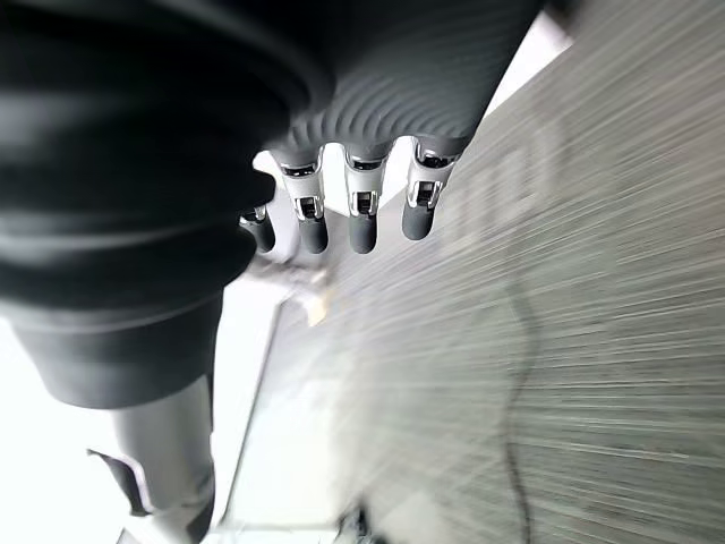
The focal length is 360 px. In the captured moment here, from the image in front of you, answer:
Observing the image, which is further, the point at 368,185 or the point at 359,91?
the point at 368,185

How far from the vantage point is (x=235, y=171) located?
2.53 inches

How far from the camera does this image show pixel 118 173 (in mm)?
53

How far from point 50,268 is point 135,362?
0.04m

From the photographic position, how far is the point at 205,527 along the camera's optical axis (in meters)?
0.20

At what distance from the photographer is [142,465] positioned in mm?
114

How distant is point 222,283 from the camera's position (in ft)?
0.23

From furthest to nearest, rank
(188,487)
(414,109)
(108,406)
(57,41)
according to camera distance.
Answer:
(188,487)
(108,406)
(414,109)
(57,41)

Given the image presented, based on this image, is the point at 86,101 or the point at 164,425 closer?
the point at 86,101

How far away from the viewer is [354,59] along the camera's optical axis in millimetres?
56

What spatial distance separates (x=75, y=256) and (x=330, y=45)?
0.05 meters

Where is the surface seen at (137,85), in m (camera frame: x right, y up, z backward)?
(-0.029, 0.028, -0.049)

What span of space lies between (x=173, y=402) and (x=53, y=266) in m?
0.06

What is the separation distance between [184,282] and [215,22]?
0.04 metres

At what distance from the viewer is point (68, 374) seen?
0.09 m

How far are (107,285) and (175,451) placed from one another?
3.16 inches

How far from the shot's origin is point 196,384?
4.35 inches

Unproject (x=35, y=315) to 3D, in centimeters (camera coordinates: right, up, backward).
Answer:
(-5.3, -0.4, -6.1)

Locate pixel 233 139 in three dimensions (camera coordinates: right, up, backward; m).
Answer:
(-0.019, 0.026, -0.061)

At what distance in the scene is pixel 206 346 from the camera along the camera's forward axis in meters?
0.10

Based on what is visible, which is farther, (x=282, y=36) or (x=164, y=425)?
(x=164, y=425)

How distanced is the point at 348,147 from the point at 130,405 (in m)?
0.10

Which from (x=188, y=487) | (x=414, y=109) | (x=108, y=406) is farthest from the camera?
(x=188, y=487)
